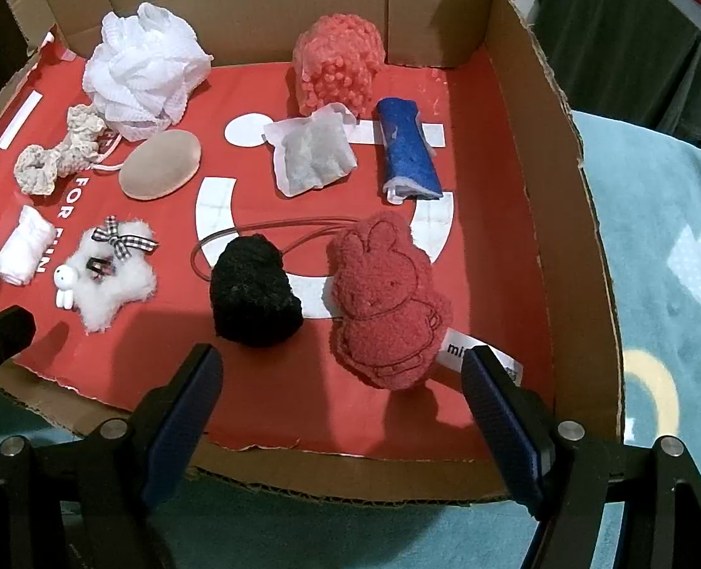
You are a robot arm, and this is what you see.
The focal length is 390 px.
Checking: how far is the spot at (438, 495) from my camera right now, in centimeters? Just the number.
10.1
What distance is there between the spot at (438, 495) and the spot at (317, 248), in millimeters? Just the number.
122
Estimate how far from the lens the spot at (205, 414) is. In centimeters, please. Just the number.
9.3
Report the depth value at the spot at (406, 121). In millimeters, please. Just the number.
200
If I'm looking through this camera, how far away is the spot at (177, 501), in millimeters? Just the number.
136
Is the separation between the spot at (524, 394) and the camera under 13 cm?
Yes.
